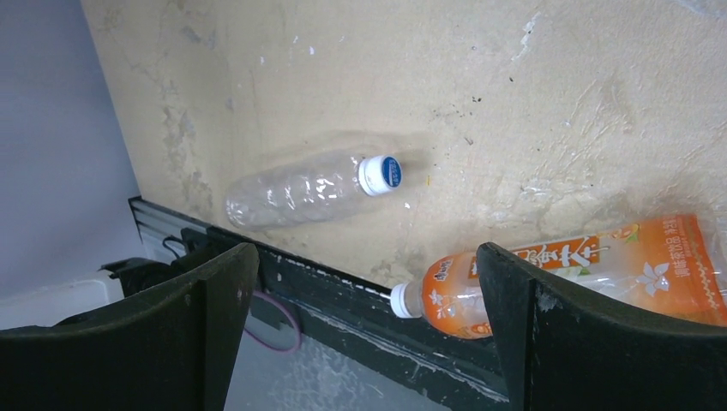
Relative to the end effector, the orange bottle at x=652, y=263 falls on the right.
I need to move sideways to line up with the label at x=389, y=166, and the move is 1.7 cm to the right.
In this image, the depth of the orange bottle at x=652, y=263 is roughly 18.2 cm.
